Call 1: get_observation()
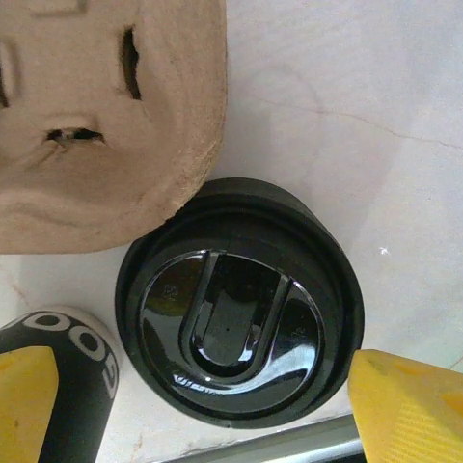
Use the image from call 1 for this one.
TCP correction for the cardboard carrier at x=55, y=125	left: 50 mm, then up: 47 mm
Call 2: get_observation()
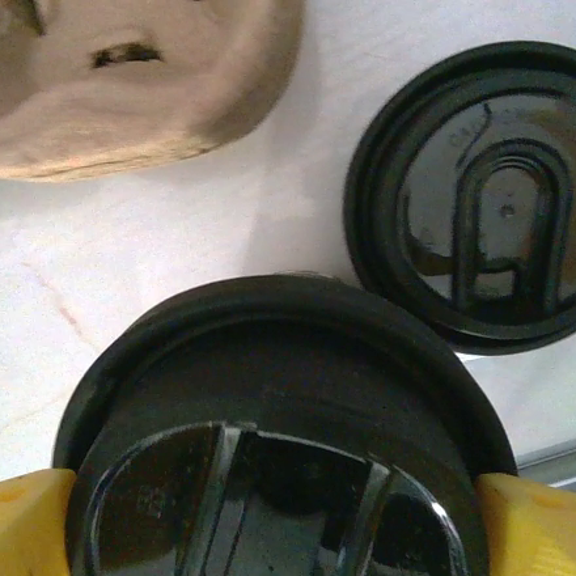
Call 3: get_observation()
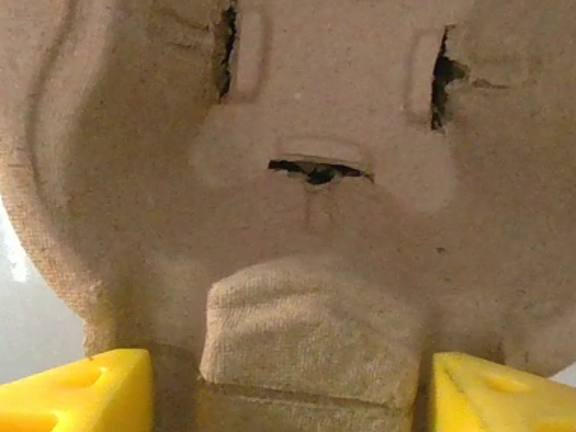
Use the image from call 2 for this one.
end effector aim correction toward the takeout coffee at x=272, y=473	left: 1 mm, then up: 12 mm
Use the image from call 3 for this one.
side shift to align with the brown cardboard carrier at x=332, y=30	right: 8 mm
